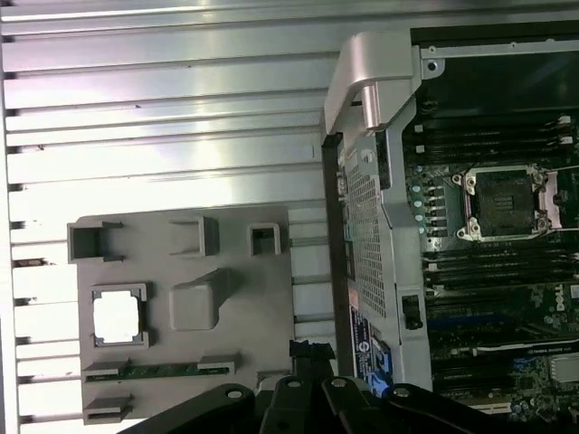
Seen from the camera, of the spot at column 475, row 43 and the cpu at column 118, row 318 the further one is the cpu at column 118, row 318.
